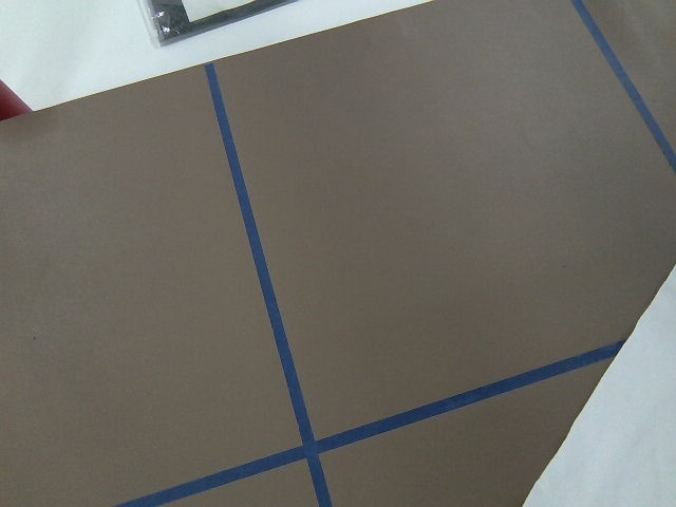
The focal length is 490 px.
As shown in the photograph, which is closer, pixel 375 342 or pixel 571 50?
pixel 375 342

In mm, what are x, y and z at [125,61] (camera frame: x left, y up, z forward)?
(282, 257, 648)

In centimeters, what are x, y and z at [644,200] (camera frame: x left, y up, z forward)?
(-28.4, 5.2, 45.5)

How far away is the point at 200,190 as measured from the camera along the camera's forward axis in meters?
0.476

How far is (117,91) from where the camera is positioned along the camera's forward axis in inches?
20.34

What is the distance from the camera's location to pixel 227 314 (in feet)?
1.432

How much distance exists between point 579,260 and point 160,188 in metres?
0.397

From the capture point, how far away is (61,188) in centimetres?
48.3

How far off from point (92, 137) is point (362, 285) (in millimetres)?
315

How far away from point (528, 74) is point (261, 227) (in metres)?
0.314

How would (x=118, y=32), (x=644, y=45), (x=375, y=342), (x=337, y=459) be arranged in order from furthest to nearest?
(x=118, y=32)
(x=644, y=45)
(x=375, y=342)
(x=337, y=459)

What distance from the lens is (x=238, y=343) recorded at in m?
0.427

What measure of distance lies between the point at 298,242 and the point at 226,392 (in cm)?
14.6

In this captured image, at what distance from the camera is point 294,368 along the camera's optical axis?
419 millimetres

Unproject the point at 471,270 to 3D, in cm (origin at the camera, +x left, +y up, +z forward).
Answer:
(-11.9, -1.3, 44.0)

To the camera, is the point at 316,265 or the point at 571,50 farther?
the point at 571,50

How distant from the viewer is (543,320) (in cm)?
42.4

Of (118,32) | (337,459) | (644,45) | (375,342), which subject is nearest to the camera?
(337,459)

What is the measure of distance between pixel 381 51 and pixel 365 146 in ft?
0.380

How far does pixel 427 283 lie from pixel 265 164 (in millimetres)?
195

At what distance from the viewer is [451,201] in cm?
46.2

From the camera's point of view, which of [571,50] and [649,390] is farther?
[571,50]

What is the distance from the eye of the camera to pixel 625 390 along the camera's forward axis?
402 millimetres
